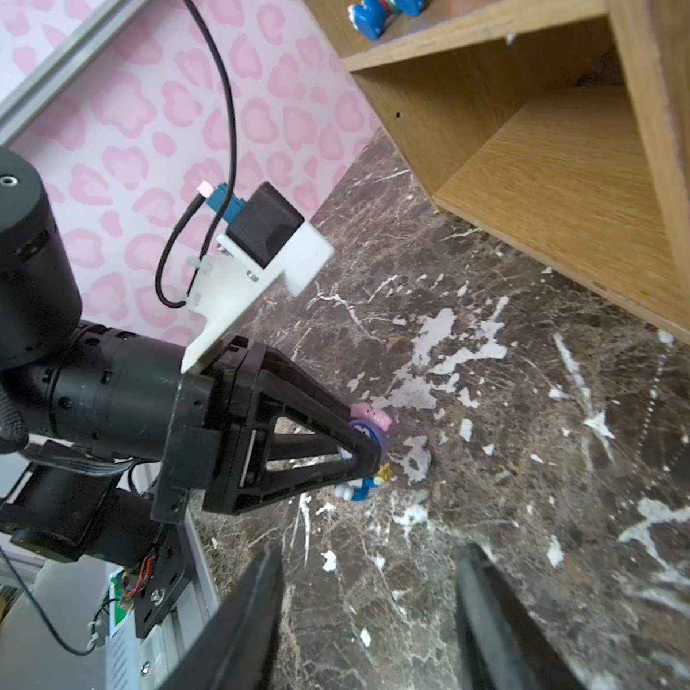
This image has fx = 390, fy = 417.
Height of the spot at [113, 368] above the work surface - 17.9 centimetres
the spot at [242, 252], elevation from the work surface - 17.1 centimetres
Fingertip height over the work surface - 12.9 centimetres
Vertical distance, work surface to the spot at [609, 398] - 0.0 centimetres
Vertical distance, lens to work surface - 21.0 centimetres
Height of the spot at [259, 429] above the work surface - 12.1 centimetres
